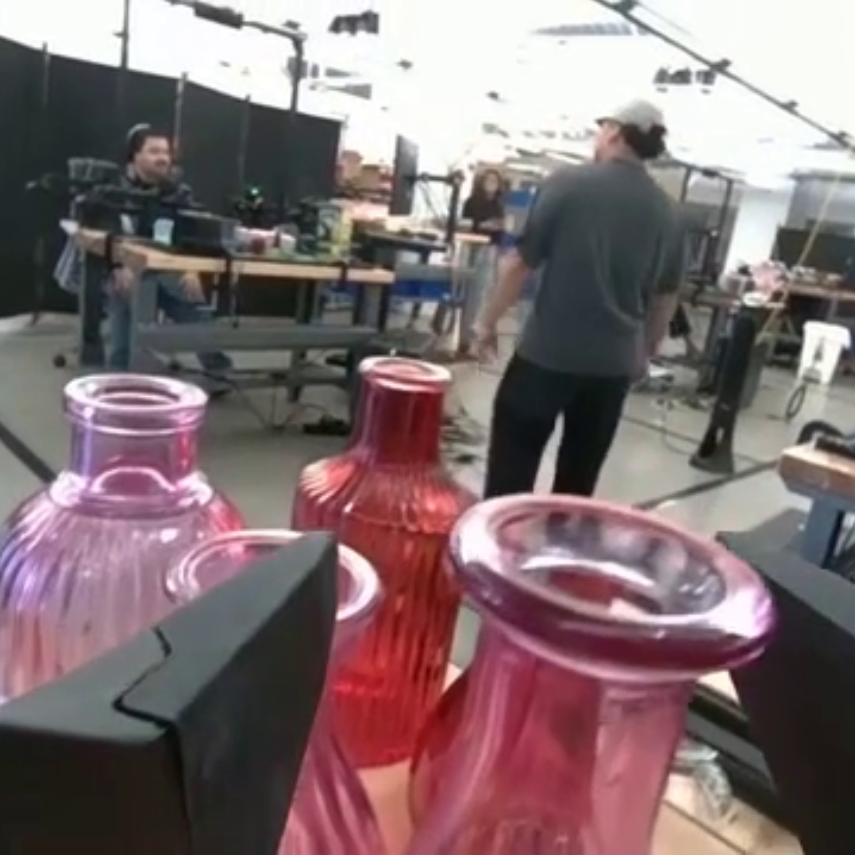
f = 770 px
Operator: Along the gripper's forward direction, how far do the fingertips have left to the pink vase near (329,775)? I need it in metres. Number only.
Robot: 0.006
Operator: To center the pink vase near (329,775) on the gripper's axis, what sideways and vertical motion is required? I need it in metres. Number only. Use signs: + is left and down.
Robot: (+0.033, +0.044)
